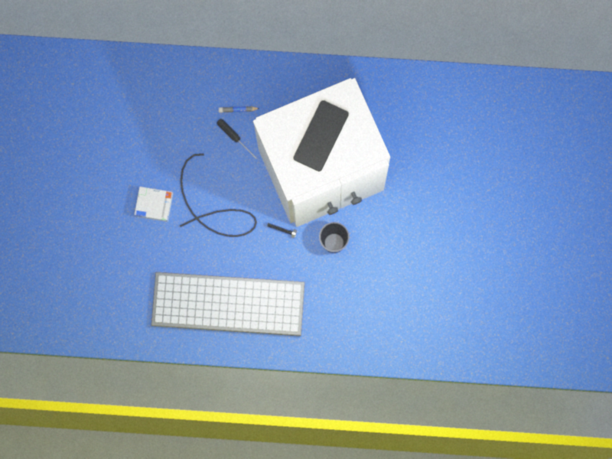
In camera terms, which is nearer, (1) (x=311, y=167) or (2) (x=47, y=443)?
(1) (x=311, y=167)

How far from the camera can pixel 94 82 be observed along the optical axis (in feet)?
13.476

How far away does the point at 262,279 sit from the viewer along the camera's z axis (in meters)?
4.007

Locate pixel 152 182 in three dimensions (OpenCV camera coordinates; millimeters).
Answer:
(-371, -114, 4064)

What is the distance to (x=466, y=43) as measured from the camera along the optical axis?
477.5 centimetres

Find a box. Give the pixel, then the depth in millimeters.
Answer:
(153, 204), 4028 millimeters

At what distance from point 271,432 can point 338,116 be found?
2.615 feet

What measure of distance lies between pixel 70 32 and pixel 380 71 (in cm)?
111.0

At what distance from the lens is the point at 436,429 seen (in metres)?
3.678

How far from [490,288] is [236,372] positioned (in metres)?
0.915

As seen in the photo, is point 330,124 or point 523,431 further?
point 523,431

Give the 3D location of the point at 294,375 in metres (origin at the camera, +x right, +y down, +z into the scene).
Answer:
(-0.033, 0.403, 4.620)

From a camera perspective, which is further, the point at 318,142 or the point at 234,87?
the point at 234,87

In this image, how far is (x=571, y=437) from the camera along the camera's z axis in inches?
144.59

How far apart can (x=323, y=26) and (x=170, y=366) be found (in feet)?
3.470

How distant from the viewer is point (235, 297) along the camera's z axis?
3.997 metres

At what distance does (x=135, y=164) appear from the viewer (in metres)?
4.072

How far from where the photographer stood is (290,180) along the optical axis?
3.752 m
